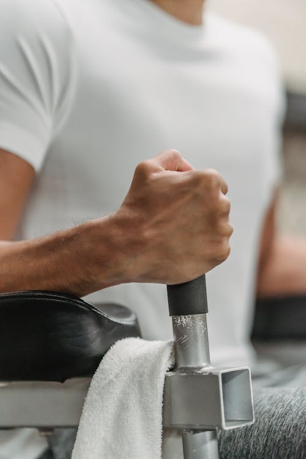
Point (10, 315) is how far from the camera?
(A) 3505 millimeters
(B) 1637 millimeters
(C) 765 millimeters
C
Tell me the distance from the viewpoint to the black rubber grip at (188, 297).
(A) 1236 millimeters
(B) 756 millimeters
B
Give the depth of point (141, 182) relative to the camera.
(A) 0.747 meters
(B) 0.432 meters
A
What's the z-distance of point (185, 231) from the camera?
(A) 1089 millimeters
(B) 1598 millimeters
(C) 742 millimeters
C
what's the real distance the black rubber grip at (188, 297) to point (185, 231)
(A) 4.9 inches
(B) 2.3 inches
B
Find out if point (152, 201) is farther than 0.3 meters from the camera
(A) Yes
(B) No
A
